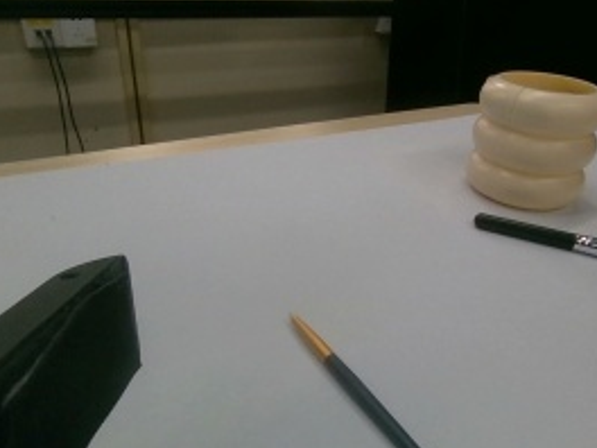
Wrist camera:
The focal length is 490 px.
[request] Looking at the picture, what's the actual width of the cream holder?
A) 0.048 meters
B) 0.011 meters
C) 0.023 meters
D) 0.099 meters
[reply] D
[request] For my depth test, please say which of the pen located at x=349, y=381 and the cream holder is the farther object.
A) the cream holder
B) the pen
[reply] A
